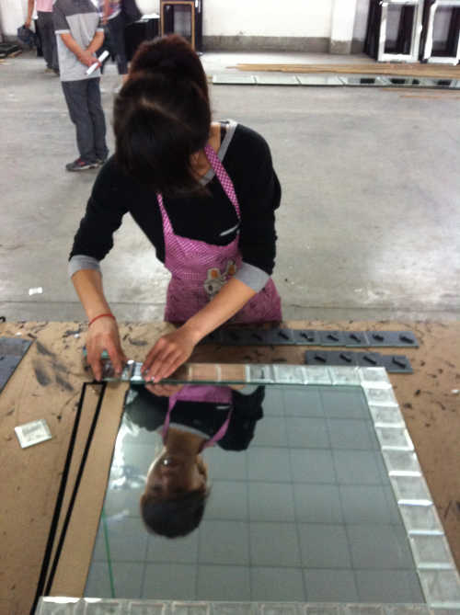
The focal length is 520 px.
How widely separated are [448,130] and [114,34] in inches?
152

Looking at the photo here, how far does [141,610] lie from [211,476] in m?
0.26

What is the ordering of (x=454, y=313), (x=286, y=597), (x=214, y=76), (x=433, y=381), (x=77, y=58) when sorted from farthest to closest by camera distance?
(x=214, y=76)
(x=77, y=58)
(x=454, y=313)
(x=433, y=381)
(x=286, y=597)

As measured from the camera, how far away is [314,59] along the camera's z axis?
777 cm

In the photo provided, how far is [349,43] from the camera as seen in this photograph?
8.07 m

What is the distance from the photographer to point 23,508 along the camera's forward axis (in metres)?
0.90

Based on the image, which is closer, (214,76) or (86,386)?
(86,386)

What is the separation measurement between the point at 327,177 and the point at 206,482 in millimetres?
3355

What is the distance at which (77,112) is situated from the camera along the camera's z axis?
12.2ft

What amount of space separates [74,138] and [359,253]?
287 centimetres

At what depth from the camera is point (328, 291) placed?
2680mm

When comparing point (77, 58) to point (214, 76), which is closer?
point (77, 58)

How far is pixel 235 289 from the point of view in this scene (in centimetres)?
121

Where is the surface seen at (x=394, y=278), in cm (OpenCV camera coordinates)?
(87, -16, 278)

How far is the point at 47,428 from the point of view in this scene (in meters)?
1.04

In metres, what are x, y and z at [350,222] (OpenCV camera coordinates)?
(0.76, -0.54, 3.32)

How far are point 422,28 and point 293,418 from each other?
8027 millimetres

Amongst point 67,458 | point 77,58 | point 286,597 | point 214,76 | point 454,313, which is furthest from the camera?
point 214,76

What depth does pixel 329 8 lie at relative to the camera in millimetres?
7914

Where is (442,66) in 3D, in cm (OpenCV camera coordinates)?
(297, -337, 734)

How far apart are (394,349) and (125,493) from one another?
2.39 ft

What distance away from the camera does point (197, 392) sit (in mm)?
1088

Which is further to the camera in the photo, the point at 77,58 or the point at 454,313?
the point at 77,58
